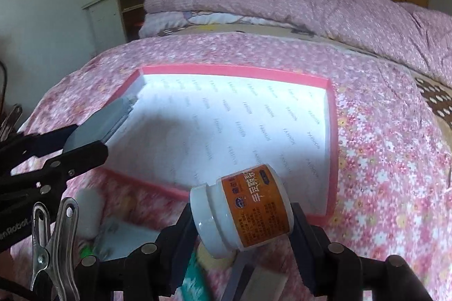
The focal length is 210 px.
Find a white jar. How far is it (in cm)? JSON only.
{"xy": [242, 211], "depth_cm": 8.9}
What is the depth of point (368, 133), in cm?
20.7
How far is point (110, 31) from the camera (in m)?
1.096
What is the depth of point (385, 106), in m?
0.272
